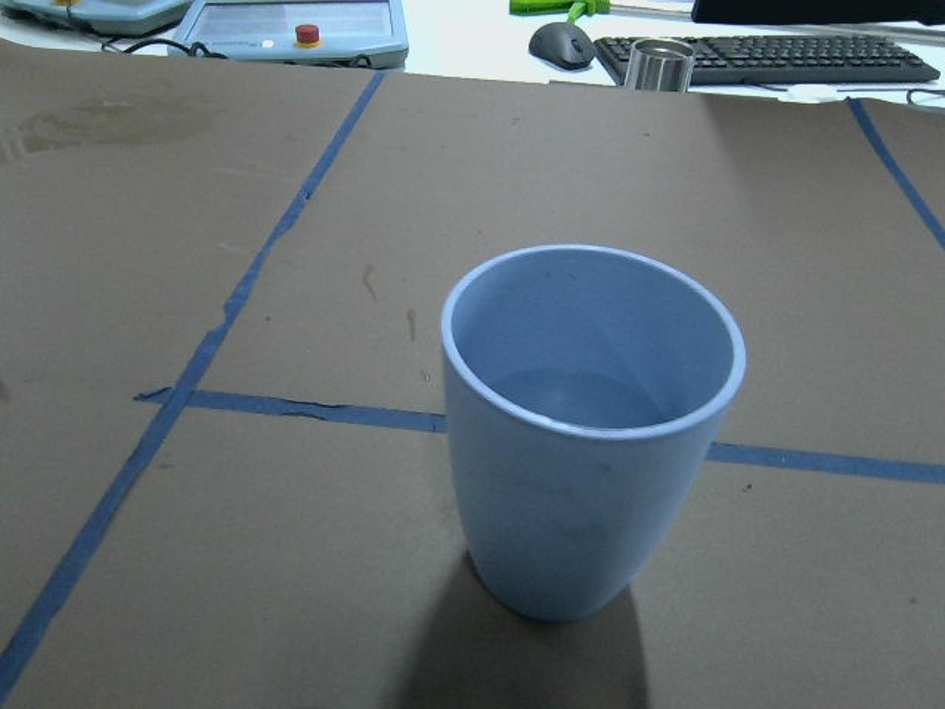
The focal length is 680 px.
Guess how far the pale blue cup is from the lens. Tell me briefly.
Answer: Looks like 22.6 centimetres.
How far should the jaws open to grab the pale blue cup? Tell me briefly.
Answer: roughly 7.1 centimetres
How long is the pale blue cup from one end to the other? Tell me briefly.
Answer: Maybe 11.4 centimetres.
